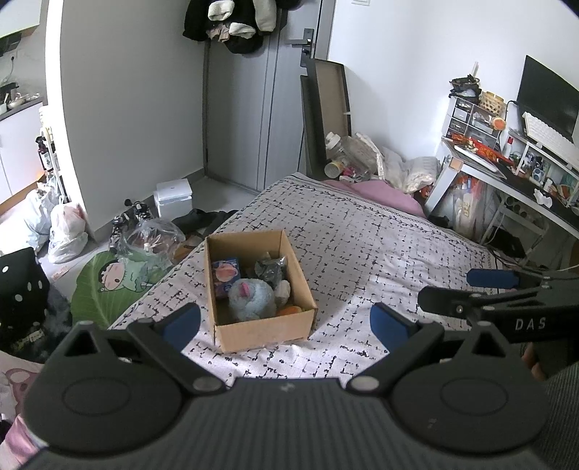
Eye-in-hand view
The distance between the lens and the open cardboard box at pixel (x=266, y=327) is 0.385 m.
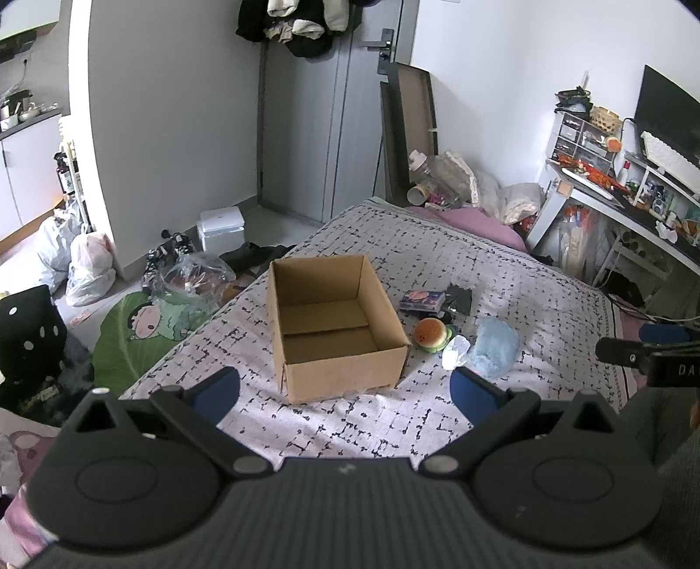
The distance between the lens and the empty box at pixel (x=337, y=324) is 0.530 m.
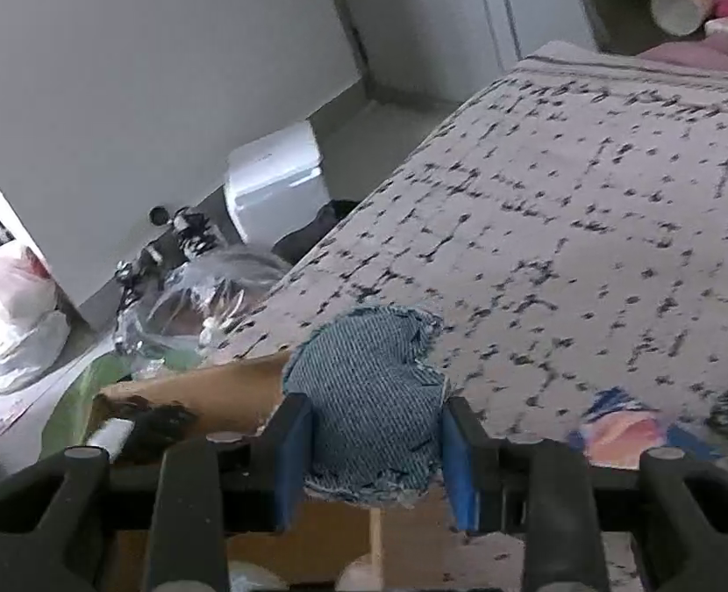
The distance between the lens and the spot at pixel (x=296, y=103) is 1.544 m.
